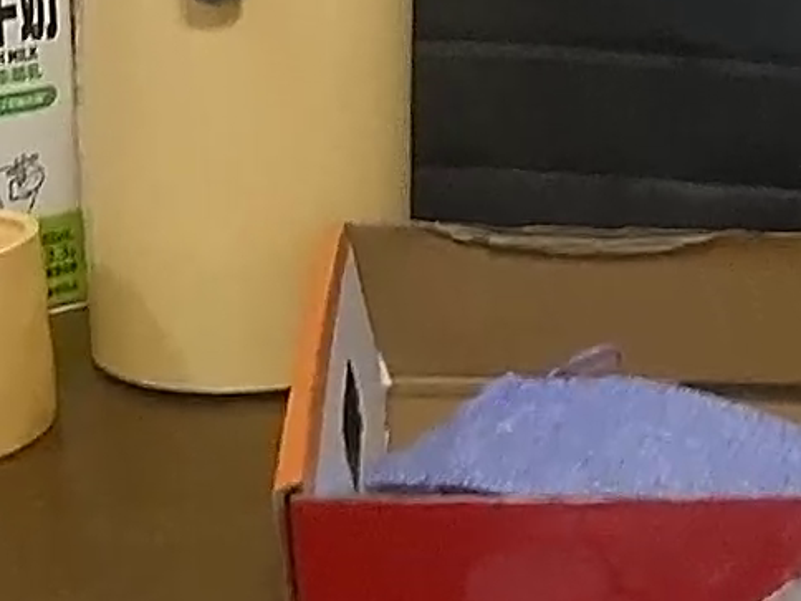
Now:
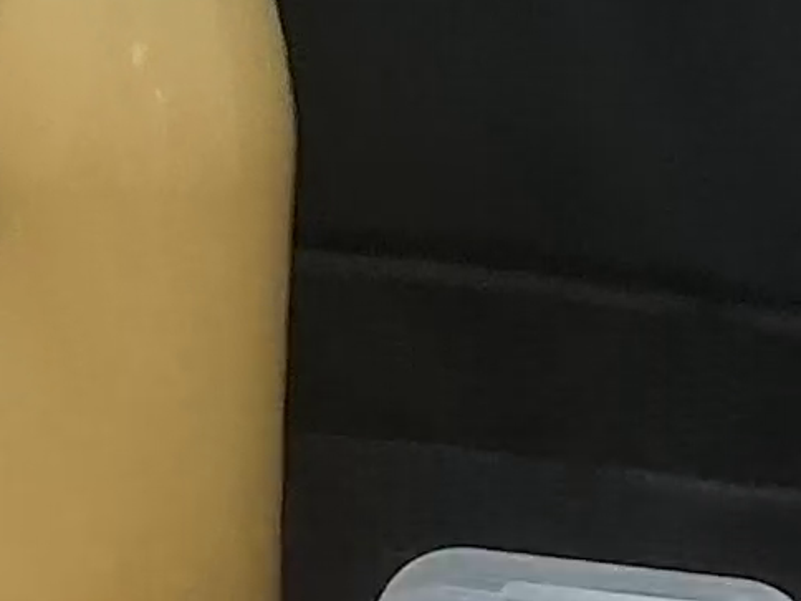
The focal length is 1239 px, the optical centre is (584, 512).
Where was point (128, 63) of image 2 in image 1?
out of view
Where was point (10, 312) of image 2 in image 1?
[254, 36]
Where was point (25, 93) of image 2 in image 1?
out of view
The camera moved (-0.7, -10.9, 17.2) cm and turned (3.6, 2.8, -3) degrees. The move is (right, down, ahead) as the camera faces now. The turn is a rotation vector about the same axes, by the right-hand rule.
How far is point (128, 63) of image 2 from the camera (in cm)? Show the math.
Match in image 1: out of view, so can't triangulate
Depth ≈ 24.3 cm
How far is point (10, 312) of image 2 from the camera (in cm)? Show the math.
Match in image 1: (254, 36)
Lens distortion: too large to triangulate
Depth ≈ 24.4 cm
